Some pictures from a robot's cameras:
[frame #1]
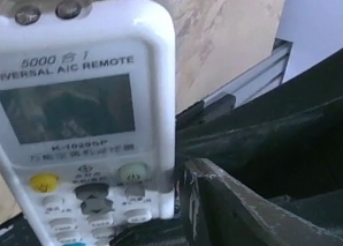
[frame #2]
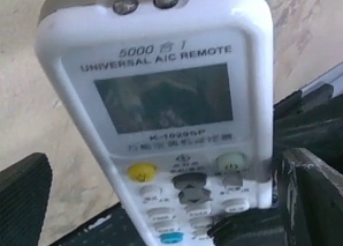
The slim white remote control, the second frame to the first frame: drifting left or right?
left
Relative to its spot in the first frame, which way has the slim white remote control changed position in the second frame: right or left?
right
